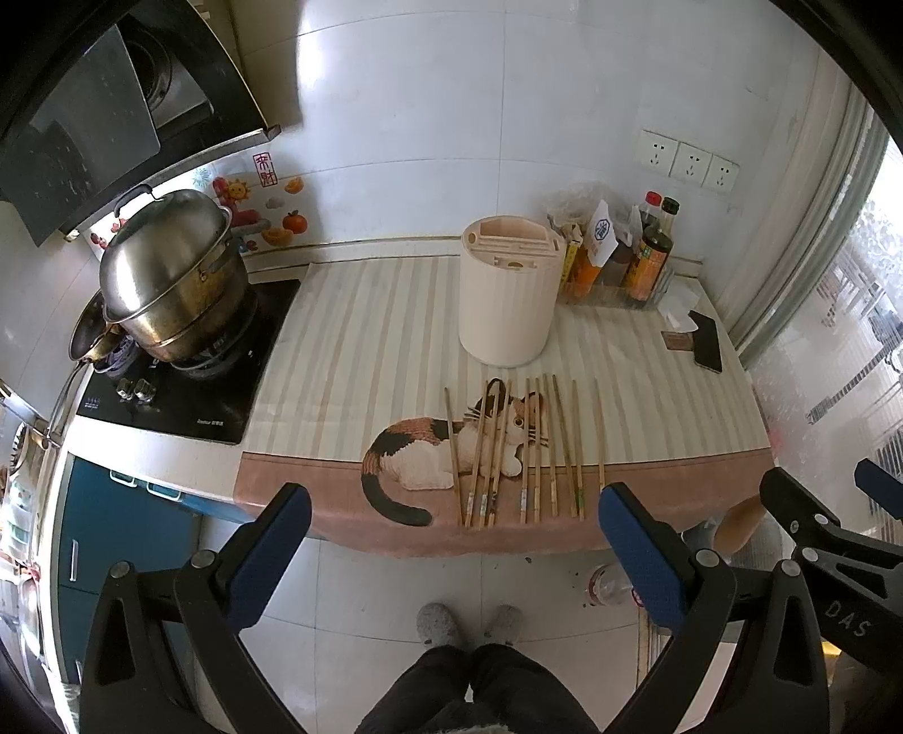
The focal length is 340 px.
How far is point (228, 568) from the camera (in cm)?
6.5
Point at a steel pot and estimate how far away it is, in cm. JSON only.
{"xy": [169, 276], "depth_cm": 37.8}
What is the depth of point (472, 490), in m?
0.460
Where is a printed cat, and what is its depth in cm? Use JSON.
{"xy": [429, 451], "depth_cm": 49.6}
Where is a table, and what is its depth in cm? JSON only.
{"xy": [350, 350], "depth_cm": 59.9}
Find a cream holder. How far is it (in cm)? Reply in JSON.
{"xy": [508, 293], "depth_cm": 43.8}
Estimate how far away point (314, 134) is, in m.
0.484
